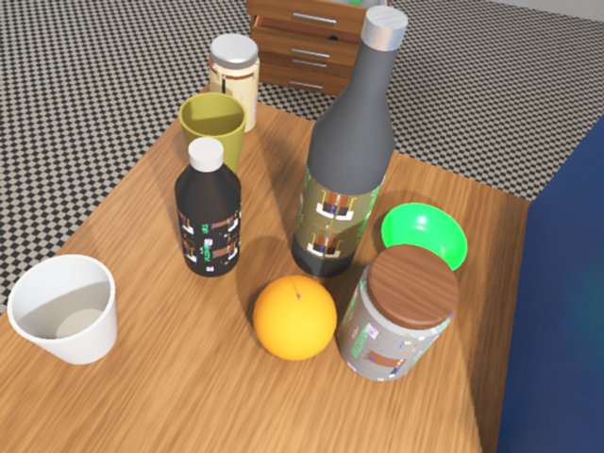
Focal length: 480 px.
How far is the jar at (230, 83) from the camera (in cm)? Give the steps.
Real size ≈ 6.1 cm
Edge pixels: (209, 83), (258, 83)
Apparent size = 258 − 209 = 49 px
Distance = focal length × real size / apparent size = 480 × 6.1 / 49 = 59.8 cm
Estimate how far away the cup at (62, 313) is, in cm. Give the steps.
Real size ≈ 9.3 cm
Edge pixels: (62, 256), (62, 359)
Apparent size = 359 − 256 = 103 px
Distance = focal length × real size / apparent size = 480 × 9.3 / 103 = 43.3 cm
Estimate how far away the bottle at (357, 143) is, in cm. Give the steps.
Real size ≈ 7.3 cm
Edge pixels: (312, 128), (392, 155)
Apparent size = √((392 − 312)² + (155 − 128)²) = 84 px
Distance = focal length × real size / apparent size = 480 × 7.3 / 84 = 41.7 cm
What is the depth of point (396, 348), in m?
0.418
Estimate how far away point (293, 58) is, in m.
2.001
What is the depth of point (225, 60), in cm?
58.0
